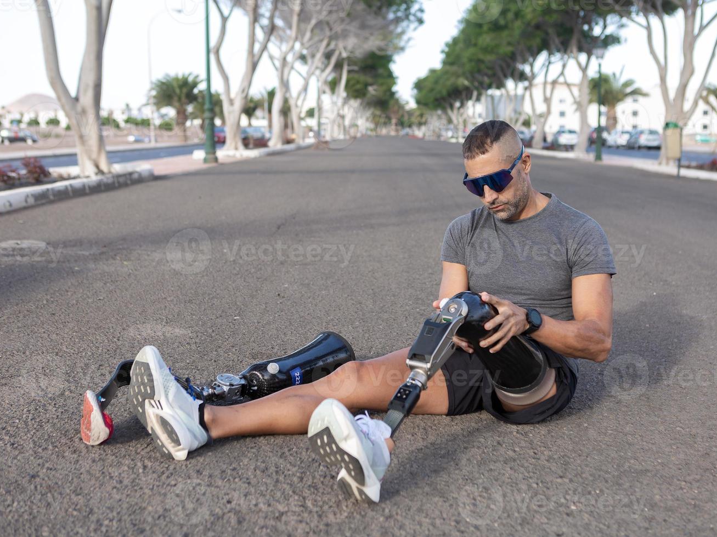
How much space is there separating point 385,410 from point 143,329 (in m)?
2.11

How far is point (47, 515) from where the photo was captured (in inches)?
95.2

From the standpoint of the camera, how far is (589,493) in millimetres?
2583

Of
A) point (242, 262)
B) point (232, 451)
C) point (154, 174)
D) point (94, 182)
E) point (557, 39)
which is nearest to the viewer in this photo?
point (232, 451)

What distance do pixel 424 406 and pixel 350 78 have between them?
71.8m

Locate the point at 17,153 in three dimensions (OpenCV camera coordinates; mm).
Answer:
(-14861, -5007, 33126)

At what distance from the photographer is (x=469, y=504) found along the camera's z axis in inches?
98.9

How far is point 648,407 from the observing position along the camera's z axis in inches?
135

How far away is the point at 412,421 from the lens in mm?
3192

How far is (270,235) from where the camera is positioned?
28.4 feet

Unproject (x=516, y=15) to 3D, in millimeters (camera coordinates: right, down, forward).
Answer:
(7683, -12309, 36520)

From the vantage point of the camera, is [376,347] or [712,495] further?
[376,347]

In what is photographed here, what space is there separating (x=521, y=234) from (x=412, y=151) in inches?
1420

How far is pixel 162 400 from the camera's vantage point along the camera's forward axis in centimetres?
270

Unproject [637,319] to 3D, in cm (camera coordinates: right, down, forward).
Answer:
(191, 35, 511)

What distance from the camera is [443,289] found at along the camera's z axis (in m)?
3.20

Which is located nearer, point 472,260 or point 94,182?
point 472,260

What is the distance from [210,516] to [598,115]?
26.9 metres

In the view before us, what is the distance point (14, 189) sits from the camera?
12.6 meters

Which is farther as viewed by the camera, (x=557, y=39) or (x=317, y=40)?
(x=317, y=40)

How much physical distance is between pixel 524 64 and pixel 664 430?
47.4 m

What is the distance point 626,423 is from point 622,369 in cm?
84

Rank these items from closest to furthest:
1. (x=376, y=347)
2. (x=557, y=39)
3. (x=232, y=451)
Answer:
1. (x=232, y=451)
2. (x=376, y=347)
3. (x=557, y=39)
